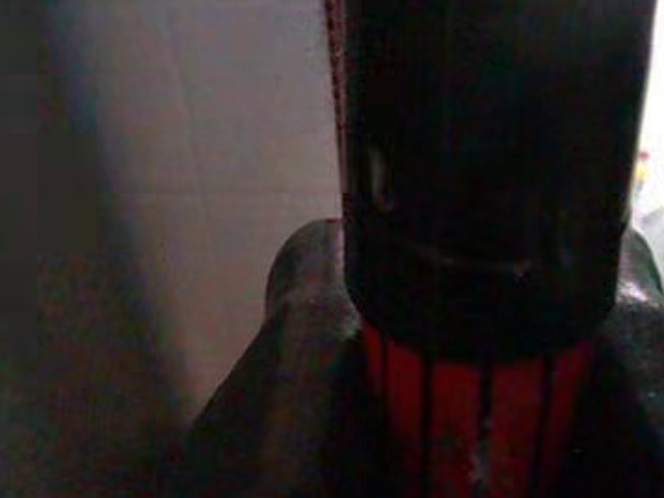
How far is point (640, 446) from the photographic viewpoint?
5.9 centimetres

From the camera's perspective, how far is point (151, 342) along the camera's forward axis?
99.3 centimetres

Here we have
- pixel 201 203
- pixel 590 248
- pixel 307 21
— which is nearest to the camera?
pixel 590 248

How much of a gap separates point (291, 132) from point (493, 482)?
81.3 centimetres

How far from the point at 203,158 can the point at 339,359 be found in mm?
866

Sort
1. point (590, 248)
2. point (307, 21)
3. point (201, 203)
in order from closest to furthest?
point (590, 248)
point (307, 21)
point (201, 203)

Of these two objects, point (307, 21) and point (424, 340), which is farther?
point (307, 21)

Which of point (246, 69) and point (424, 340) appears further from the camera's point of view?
point (246, 69)

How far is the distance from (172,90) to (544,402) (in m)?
0.85

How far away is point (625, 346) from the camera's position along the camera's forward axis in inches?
2.57

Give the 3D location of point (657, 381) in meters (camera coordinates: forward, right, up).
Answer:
(0.062, 0.027, -0.011)

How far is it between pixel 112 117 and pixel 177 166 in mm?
92

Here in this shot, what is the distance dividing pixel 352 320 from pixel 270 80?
78.9 centimetres

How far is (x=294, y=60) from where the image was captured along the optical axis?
0.81 m

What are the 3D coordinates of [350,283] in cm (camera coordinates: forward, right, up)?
(6.7, 0.2, -0.3)

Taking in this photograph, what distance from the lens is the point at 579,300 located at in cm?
5.9

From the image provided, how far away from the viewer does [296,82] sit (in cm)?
82.7

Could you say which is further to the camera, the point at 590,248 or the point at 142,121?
the point at 142,121

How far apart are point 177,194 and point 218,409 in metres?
0.91

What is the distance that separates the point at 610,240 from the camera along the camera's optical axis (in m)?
0.06

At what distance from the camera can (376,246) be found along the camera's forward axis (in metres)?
0.06

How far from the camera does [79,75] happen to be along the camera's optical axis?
89.1 centimetres

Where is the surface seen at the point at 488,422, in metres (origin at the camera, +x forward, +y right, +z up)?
(0.063, 0.013, -0.015)
